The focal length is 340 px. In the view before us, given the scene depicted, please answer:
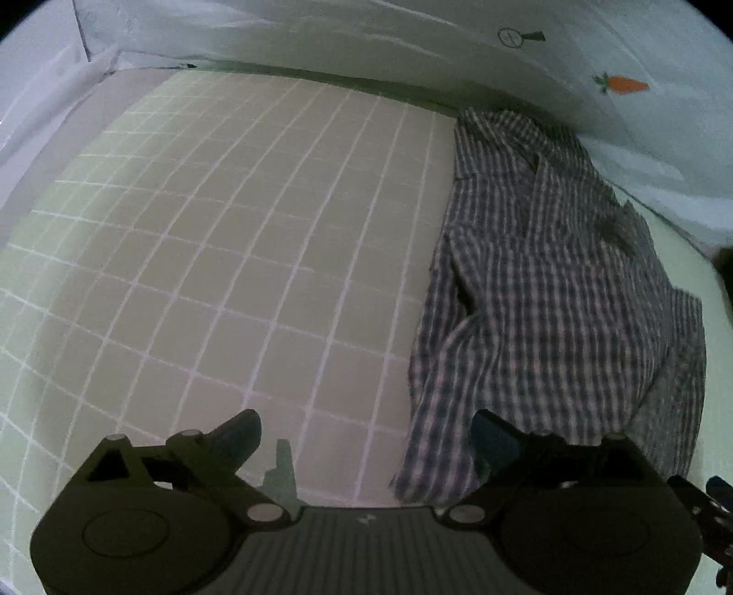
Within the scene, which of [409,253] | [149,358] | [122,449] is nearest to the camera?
[122,449]

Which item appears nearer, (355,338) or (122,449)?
(122,449)

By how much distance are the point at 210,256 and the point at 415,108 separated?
34.2 cm

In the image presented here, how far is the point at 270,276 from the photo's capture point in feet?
0.79

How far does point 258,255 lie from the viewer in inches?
9.72

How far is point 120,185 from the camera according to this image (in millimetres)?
251

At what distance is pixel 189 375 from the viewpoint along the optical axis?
0.20 m

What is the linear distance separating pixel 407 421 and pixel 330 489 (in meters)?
0.06

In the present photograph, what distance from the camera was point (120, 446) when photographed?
0.07 metres

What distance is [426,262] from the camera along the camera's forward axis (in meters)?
0.27

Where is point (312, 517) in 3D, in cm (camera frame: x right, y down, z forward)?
(-1.1, 3.7, 5.6)

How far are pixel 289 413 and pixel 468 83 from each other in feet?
1.41

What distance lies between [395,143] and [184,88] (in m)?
0.32

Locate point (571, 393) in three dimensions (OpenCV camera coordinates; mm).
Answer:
(139, 50, 200)

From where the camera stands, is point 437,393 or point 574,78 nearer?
point 437,393

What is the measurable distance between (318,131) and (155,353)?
11.18 inches

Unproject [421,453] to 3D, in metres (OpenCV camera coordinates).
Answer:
(0.031, 0.078, 0.186)

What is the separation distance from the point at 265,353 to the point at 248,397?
32 millimetres

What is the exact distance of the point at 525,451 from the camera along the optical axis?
0.272ft

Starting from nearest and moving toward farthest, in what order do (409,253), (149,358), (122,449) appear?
(122,449)
(149,358)
(409,253)

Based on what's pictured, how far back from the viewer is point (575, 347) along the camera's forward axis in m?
0.21

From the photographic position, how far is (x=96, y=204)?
237 mm

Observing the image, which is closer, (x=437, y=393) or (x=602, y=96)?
(x=437, y=393)
